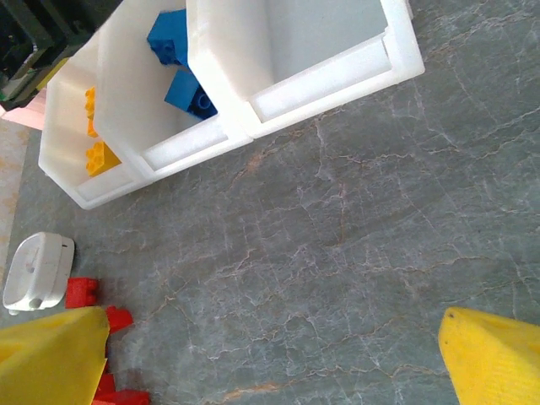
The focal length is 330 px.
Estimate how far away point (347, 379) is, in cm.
20.0
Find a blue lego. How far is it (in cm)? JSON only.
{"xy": [167, 37], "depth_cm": 29.6}
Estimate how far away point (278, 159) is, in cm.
26.0
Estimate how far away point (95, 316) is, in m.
0.087
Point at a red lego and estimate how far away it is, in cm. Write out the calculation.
Position in the image: (81, 290)
Edges: (66, 293), (95, 293)
Size in the image = 95 - 66 = 29 px
Real size ~ 3.0 cm
Distance = focal length * real size / size in the image = 330 * 3.0 / 29 = 34.1 cm
